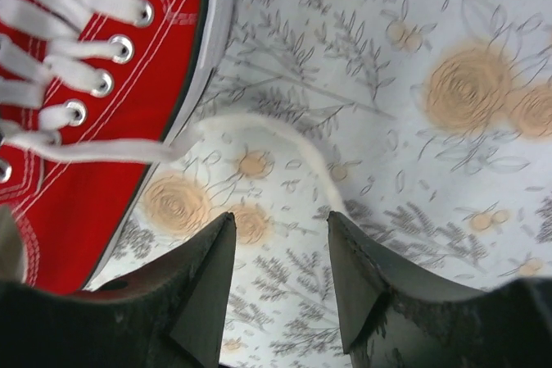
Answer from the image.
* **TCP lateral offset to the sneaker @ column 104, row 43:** left 68 millimeters
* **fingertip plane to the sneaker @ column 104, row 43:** 43 millimeters
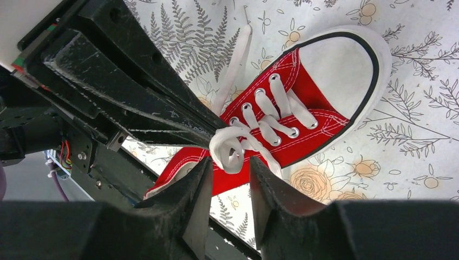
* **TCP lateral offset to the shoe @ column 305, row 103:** right 59 millimeters
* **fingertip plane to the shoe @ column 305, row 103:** 56 millimeters
